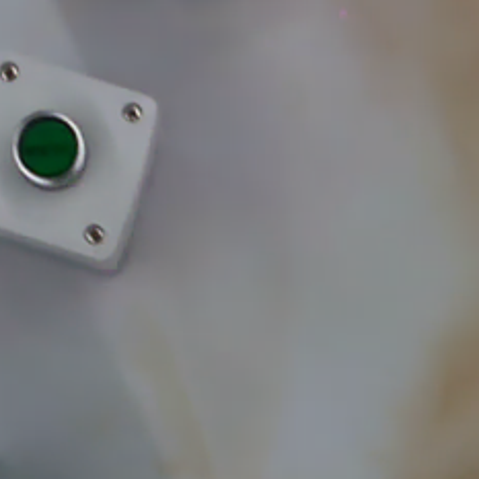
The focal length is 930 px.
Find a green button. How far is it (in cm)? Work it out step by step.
Pixel: (48, 149)
Edge pixels: (49, 114), (49, 186)
Span in the image = 186 - 114 = 72 px
Actual span: about 2.8 cm
Depth = focal length * actual span / span in the image = 930 * 2.8 / 72 = 36.2 cm
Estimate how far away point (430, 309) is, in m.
0.450
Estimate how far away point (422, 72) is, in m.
0.455
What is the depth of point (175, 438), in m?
0.448
